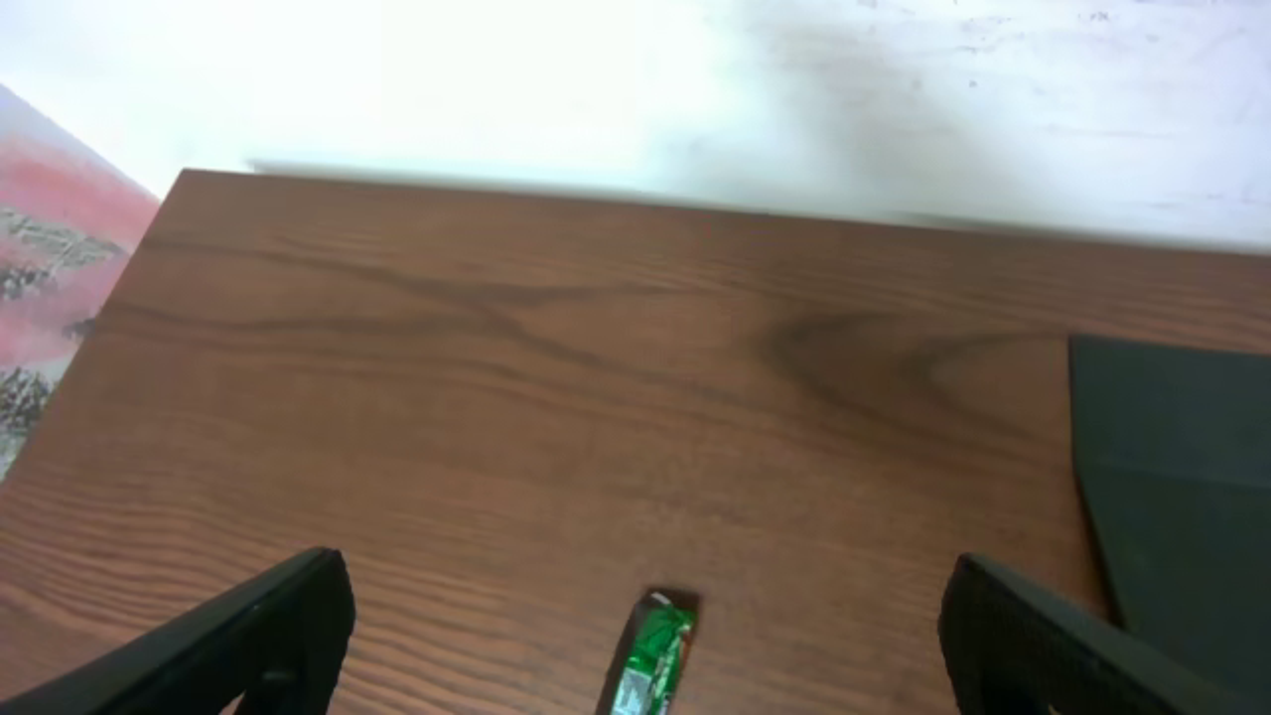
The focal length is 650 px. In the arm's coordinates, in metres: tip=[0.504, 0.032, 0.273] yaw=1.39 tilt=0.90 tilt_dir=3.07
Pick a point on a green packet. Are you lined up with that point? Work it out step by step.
Green packet: pixel (646, 668)
Where the gripper would land if it went straight down: (706, 639)
Gap right in the image ≈ -0.029 m
Gap up in the image ≈ -0.014 m
Image right, in the arm's axes = (cos(yaw), sin(yaw)) = (cos(1.39), sin(1.39)) = (0.180, 0.984)
Image up, in the arm's axes = (-sin(yaw), cos(yaw)) = (-0.984, 0.180)
Move = gap right × image right + gap up × image up = -0.029 × (0.180, 0.984) + (-0.014) × (-0.984, 0.180) = (0.009, -0.031) m
New position = tip + move = (0.504, 0.032) + (0.009, -0.031) = (0.513, 0.001) m
Length of the move = √(0.009² + (-0.031)²) = 0.032 m
Lined up (within 0.02 m)? 0.032 ≥ 0.02, so no
